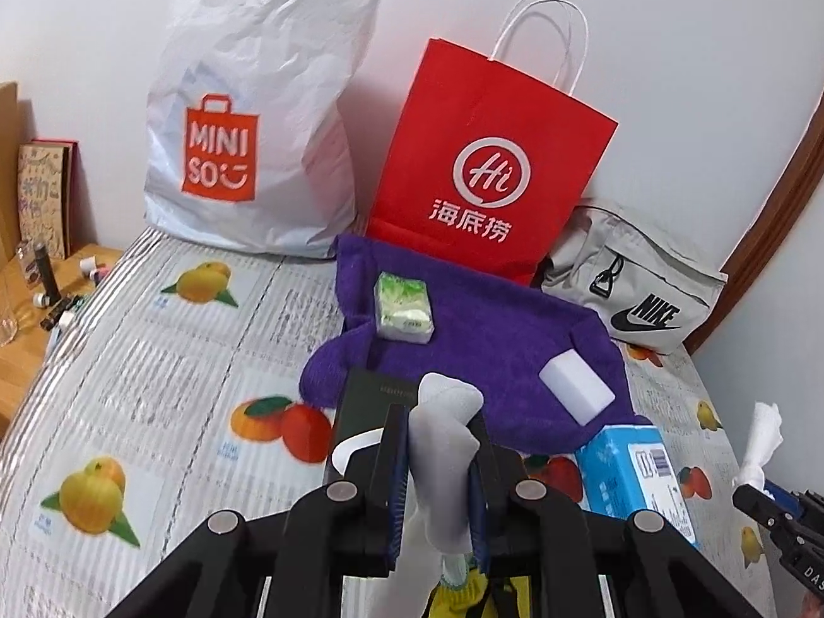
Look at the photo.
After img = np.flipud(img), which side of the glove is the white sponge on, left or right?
right
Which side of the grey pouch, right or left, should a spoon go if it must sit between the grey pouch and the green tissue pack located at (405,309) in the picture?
left
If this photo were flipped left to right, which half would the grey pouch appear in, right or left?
left
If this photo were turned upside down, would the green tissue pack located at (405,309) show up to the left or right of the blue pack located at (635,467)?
right
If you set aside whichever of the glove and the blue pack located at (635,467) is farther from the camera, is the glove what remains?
yes
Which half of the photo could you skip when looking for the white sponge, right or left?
left
